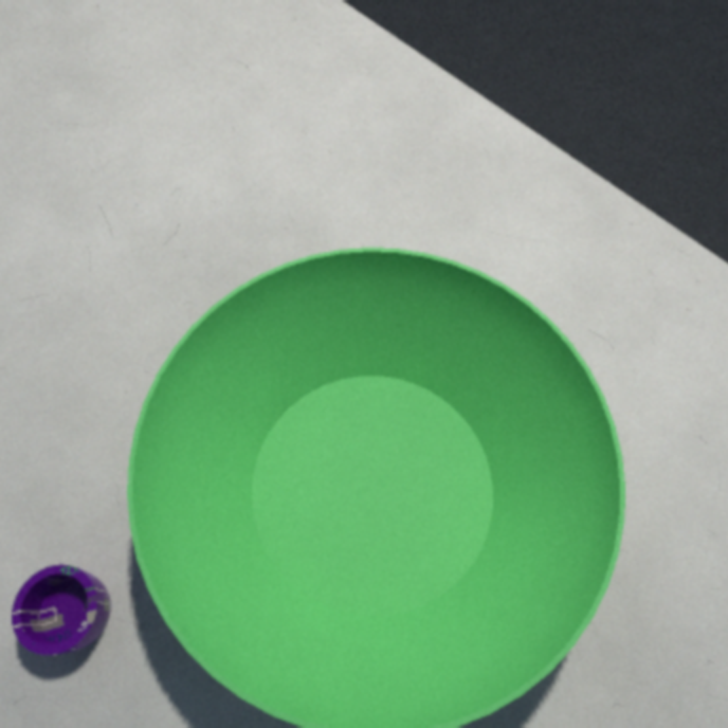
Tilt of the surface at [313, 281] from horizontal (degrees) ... 62 degrees
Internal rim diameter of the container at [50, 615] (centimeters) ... 2.5 cm
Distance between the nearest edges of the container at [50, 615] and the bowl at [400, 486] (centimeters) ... 3.6 cm
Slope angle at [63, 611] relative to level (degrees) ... 0 degrees
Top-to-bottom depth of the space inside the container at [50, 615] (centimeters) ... 1.5 cm
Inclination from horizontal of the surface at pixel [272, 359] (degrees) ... 50 degrees
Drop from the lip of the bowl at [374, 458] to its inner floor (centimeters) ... 4.8 cm
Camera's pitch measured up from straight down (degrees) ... 23 degrees
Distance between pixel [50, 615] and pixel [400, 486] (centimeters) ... 14.7 cm
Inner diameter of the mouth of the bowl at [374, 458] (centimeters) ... 17.1 cm
